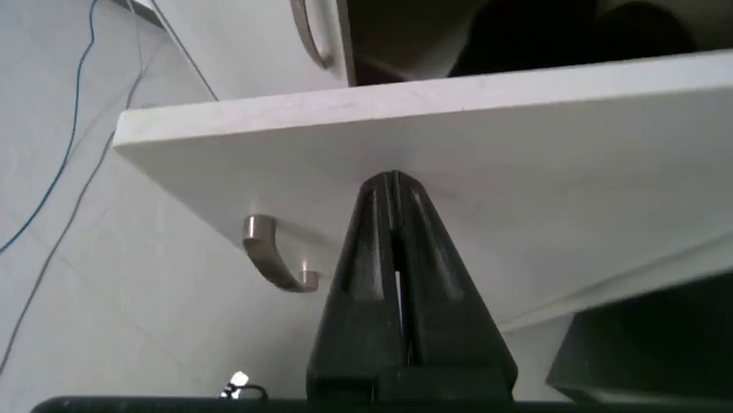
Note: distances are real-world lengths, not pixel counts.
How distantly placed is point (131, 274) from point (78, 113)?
61.6 centimetres

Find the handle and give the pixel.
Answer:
[276,260]

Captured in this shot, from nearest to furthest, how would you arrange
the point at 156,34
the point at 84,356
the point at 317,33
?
the point at 317,33 → the point at 84,356 → the point at 156,34

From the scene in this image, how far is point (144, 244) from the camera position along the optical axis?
1035 mm

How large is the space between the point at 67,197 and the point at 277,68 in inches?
43.26

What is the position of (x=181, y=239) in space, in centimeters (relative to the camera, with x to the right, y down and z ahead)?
(-50.3, 9.3, 103.0)

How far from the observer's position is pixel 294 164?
0.527ft

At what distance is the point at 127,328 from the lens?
37.87 inches

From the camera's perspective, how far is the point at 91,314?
98.3 centimetres

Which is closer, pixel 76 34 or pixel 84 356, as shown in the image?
pixel 84 356

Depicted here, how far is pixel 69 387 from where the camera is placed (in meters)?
0.918

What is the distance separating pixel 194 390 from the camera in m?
0.892

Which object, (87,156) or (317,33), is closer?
(317,33)

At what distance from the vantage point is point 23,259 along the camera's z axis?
1052 mm

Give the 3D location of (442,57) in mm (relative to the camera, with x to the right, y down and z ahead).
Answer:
(80, -153, 391)

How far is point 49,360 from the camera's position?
949mm

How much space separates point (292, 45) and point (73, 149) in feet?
3.962

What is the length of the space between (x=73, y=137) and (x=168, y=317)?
2.286 feet
